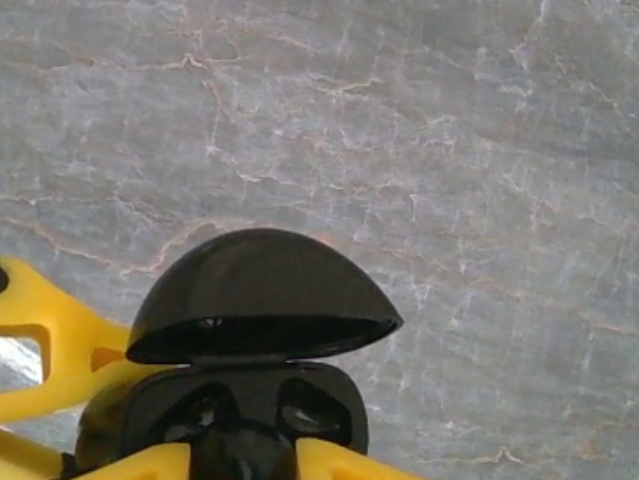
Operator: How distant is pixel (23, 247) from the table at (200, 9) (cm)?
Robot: 17.2 cm
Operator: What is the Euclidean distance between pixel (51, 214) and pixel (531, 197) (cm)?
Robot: 27.6 cm
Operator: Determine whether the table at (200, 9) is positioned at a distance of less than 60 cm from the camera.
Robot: yep
